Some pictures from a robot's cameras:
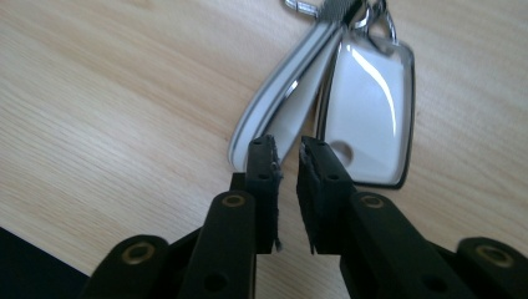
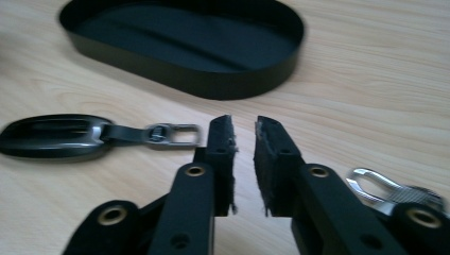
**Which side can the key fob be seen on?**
left

